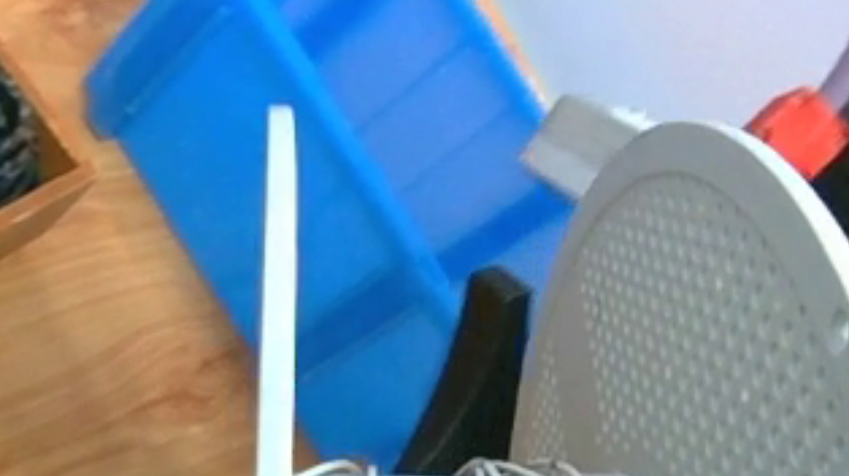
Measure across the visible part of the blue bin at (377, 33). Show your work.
Physical size ≈ 17.5 cm
Edges: (188, 248), (495, 36)
Size in the image = √((495 - 188)² + (248 - 36)²) = 373 px
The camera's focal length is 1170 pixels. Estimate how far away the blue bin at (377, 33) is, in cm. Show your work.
Depth = focal length × physical size / size in the image = 1170 × 17.5 / 373 = 54.9 cm
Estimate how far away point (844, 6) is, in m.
0.737
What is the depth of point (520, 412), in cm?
25.2
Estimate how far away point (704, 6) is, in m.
0.793
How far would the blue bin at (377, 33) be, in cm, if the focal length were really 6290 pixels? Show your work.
Depth = focal length × physical size / size in the image = 6290 × 17.5 / 373 = 295.1 cm
